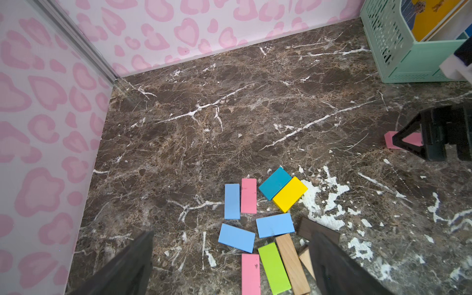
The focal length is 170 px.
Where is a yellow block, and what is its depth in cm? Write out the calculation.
Location: (295, 188)
Endpoints: (278, 206), (301, 182)
Apparent size = √((301 − 278)² + (206 − 182)²) = 33 px
Physical size ≈ 6.0 cm
Depth = focal length × physical size ÷ apparent size = 170 × 6.0 ÷ 33 = 30.9 cm
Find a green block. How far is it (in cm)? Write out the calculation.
Location: (277, 278)
Endpoints: (265, 272), (283, 265)
Apparent size = √((283 − 265)² + (272 − 265)²) = 19 px
Physical size ≈ 3.0 cm
Depth = focal length × physical size ÷ apparent size = 170 × 3.0 ÷ 19 = 26.8 cm
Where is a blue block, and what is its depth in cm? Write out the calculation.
Location: (235, 237)
Endpoints: (220, 232), (253, 243)
Apparent size = √((253 − 220)² + (243 − 232)²) = 35 px
Physical size ≈ 6.0 cm
Depth = focal length × physical size ÷ apparent size = 170 × 6.0 ÷ 35 = 29.1 cm
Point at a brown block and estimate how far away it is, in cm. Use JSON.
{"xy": [297, 278], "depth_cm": 24.8}
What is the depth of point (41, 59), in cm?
37.9
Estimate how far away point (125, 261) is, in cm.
7.1
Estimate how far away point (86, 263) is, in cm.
31.7
